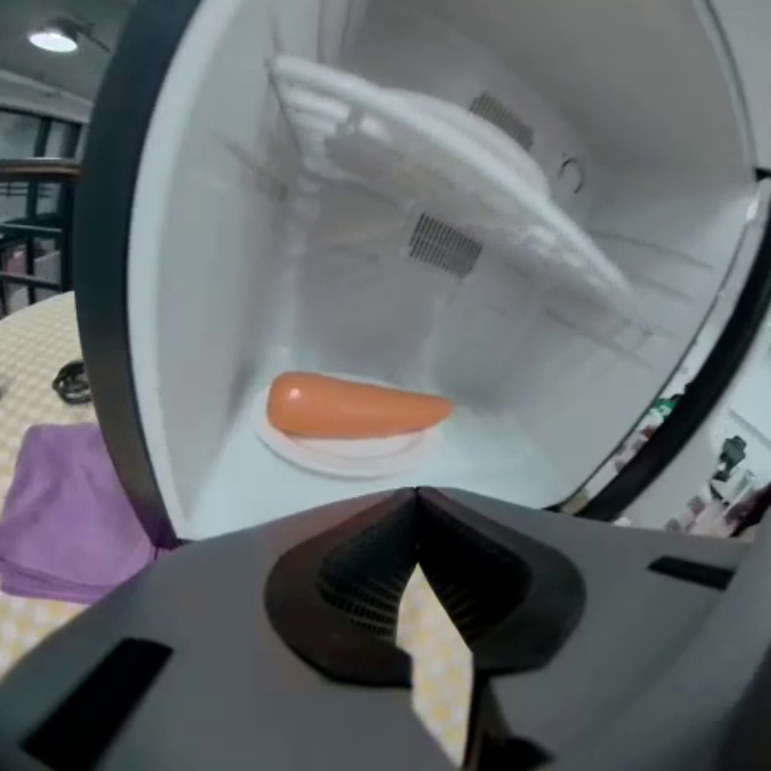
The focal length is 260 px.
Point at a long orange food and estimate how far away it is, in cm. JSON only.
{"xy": [310, 404], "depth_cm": 18.2}
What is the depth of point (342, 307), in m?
0.263
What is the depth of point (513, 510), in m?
0.079
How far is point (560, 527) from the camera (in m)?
0.063
